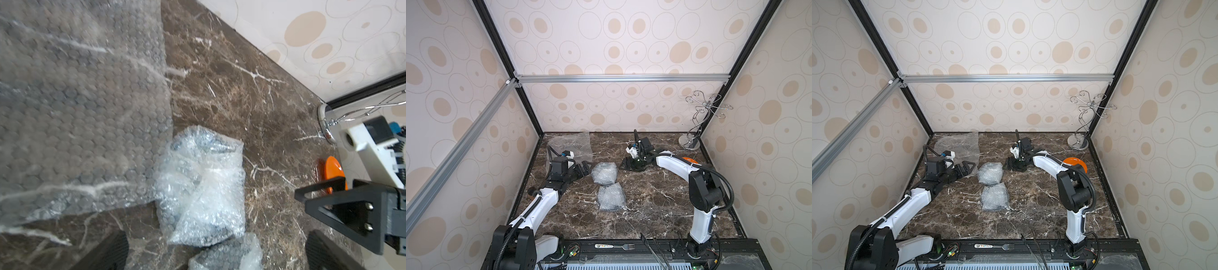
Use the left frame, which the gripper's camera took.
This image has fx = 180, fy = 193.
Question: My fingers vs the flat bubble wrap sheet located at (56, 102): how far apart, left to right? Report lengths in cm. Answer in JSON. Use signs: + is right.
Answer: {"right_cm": -16.6}

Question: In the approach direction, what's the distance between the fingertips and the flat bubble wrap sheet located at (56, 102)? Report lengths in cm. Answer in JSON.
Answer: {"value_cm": 12.3}

